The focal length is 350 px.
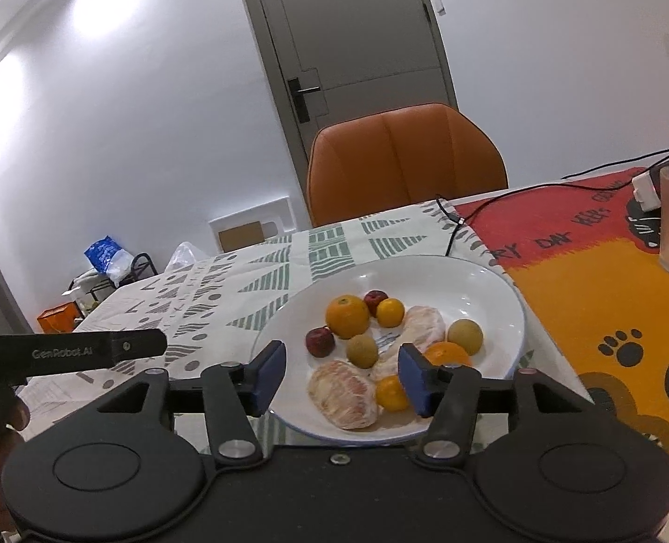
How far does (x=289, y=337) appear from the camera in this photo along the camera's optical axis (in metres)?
0.291

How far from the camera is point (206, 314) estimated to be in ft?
1.366

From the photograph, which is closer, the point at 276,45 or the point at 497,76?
the point at 497,76

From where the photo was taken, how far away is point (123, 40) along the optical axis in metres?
1.330

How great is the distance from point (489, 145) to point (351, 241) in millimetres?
485

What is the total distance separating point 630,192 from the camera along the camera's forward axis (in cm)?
40.2

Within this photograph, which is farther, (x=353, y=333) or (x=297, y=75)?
(x=297, y=75)

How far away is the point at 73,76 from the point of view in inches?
54.16

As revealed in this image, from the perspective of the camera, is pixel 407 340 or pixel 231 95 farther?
pixel 231 95

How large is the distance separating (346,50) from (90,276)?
1920 millimetres

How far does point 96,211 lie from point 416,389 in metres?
2.251

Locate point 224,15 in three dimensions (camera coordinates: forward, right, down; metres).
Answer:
(1.332, -0.561, -1.278)

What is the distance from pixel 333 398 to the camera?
0.221 metres

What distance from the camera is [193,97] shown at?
4.972 ft

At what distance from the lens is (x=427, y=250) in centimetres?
41.0

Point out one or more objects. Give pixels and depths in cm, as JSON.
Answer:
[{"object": "dark red fruit", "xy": [320, 341], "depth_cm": 28.4}, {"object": "white plate", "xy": [480, 280], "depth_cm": 27.0}]

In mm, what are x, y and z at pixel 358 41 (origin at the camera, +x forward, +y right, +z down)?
(1424, 112, -1115)
